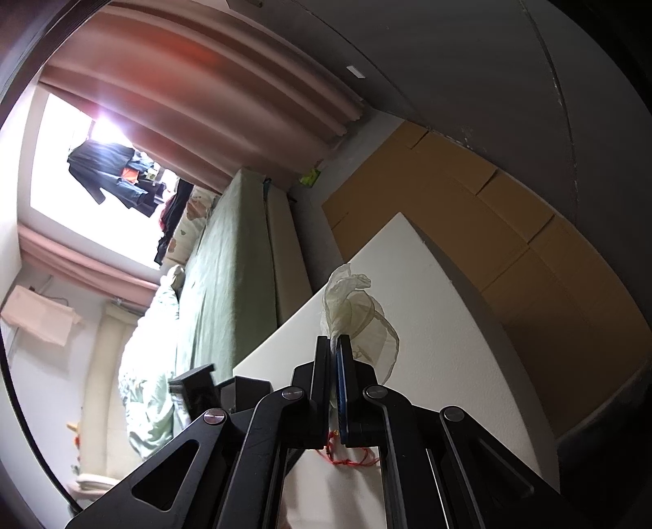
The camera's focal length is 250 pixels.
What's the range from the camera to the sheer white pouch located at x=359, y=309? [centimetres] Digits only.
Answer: 12.6
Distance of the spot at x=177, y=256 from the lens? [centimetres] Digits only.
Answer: 186.8
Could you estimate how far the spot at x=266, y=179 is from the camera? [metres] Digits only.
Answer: 1.538
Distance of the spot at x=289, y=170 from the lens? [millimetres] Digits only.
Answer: 1567
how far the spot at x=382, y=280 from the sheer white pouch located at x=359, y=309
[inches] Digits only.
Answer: 6.2
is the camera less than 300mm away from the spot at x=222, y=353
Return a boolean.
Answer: false
